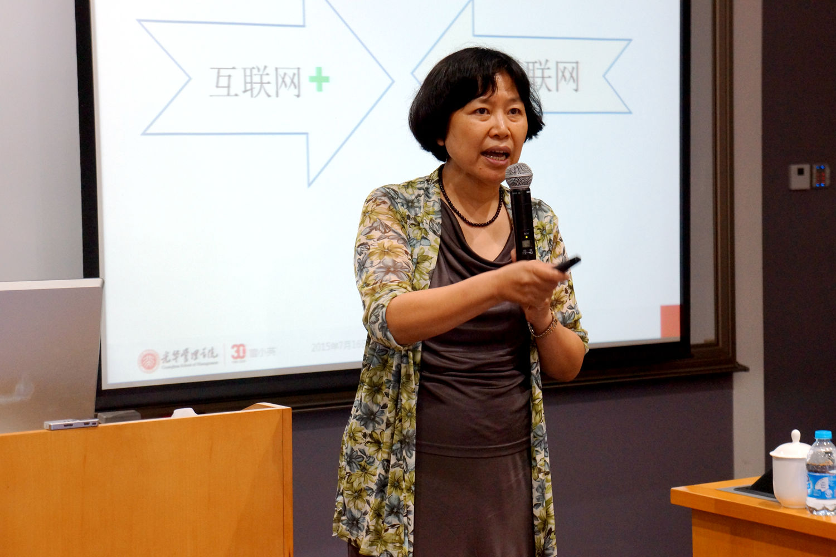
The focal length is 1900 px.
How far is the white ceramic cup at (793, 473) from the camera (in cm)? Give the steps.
Endpoints: (795, 429), (788, 507)
Actual size ≈ 14.6 cm
Apparent size = √((795 − 788)² + (507 − 429)²) = 78 px
Distance from the camera = focal length × actual size / apparent size = 1900 × 14.6 / 78 = 355.6 cm
